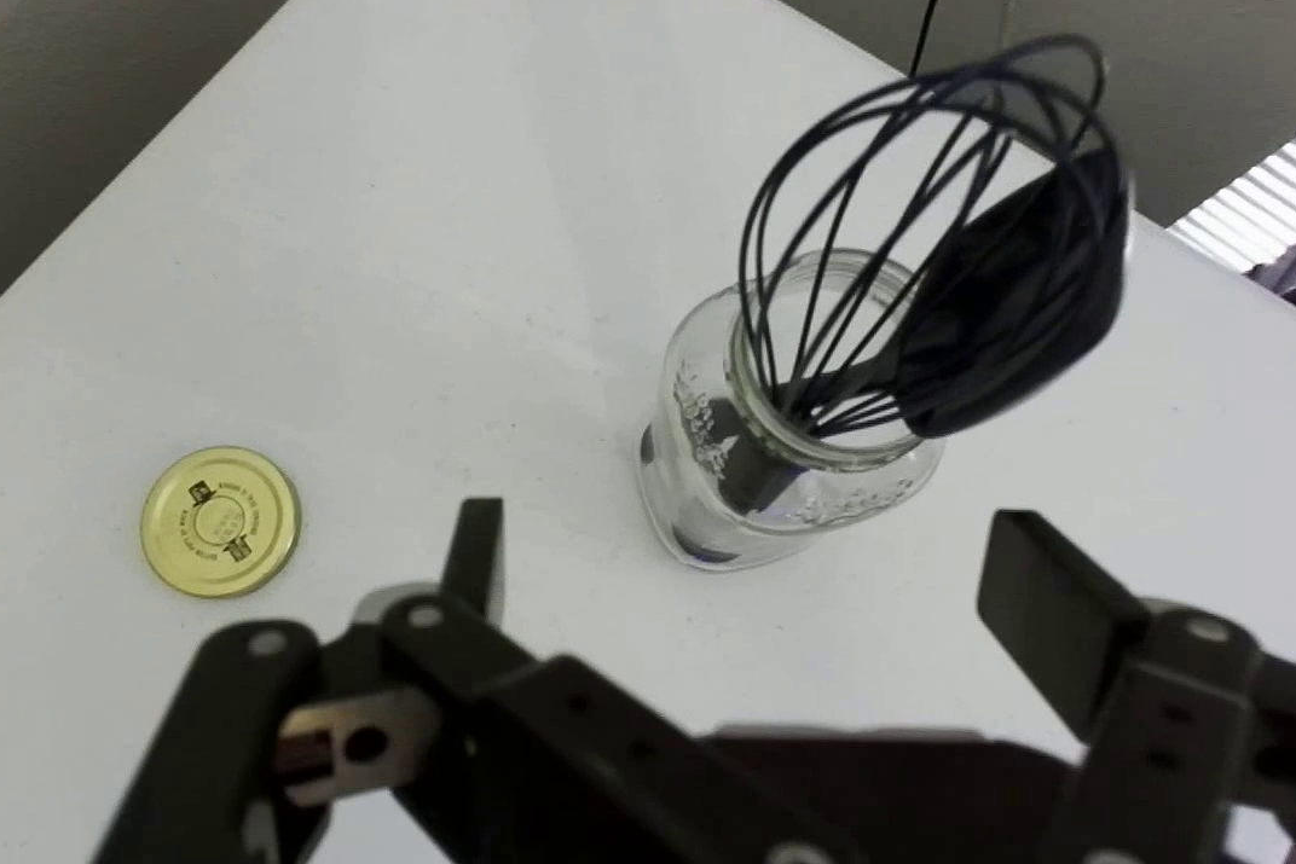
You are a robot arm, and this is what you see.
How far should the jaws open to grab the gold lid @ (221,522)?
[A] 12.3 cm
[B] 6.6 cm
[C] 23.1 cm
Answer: B
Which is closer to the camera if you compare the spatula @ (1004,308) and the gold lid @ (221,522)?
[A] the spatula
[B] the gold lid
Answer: A
